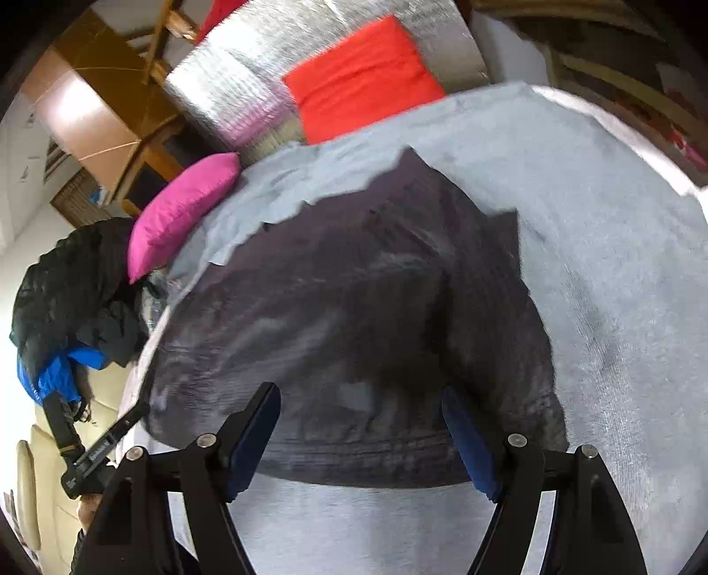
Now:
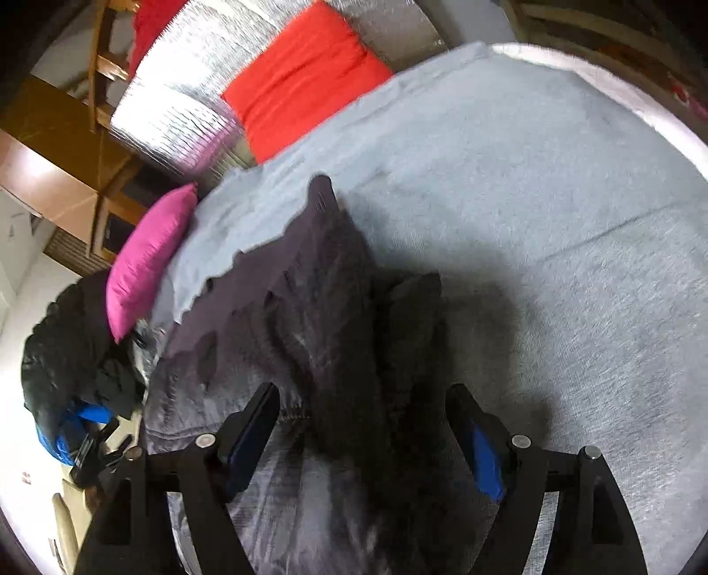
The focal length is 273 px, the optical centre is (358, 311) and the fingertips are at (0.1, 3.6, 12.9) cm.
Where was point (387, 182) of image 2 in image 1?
[455, 164]
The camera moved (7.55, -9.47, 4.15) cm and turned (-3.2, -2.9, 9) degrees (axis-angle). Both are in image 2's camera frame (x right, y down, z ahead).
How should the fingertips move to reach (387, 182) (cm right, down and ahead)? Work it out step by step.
Match in image 1: (455, 164)
Lens distortion: too large to triangulate
Depth by eye ≈ 22.2 cm
Right of the camera ≈ 2.6 cm
Down from the camera ≈ -11.4 cm
Offset = (right, down, depth) − fingertips = (2.6, -11.4, 22.2) − (0.1, 3.6, 12.9) = (2.5, -15.0, 9.3) cm
Between the fingers? no
